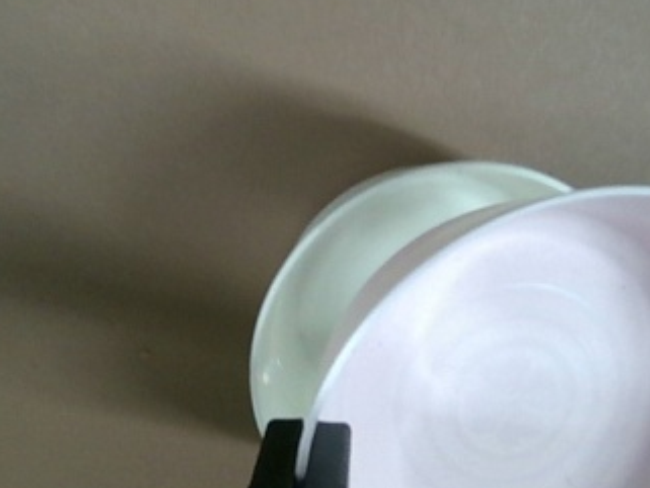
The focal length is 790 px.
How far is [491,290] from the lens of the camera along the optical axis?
0.194 metres

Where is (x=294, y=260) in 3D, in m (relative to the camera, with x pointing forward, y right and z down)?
(0.239, -0.009, 0.005)

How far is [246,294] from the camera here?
10.15 inches

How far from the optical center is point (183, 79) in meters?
0.234

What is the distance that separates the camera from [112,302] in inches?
9.95

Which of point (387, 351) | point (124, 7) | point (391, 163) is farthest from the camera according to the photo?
point (391, 163)

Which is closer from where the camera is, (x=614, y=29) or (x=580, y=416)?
(x=580, y=416)

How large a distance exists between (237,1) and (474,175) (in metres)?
0.088

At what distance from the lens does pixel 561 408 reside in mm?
204

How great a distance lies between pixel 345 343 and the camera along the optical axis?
15.5 cm

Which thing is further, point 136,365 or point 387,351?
point 136,365

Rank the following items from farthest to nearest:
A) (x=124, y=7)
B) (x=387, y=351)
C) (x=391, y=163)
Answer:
(x=391, y=163)
(x=124, y=7)
(x=387, y=351)

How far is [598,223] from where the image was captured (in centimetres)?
18.4

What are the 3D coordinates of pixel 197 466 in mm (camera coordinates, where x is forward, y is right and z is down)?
(276, -44, 76)

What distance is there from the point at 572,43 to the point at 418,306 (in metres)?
0.110

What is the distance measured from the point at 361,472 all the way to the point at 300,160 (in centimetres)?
9.8

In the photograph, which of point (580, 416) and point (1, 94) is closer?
point (580, 416)

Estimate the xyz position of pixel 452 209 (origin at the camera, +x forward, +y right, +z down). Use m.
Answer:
(0.241, 0.039, -0.011)

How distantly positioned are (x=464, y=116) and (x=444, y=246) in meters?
0.099

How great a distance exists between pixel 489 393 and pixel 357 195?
0.073 metres

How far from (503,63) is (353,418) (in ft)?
0.400

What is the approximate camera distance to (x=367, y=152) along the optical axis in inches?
9.74

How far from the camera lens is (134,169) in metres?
0.240
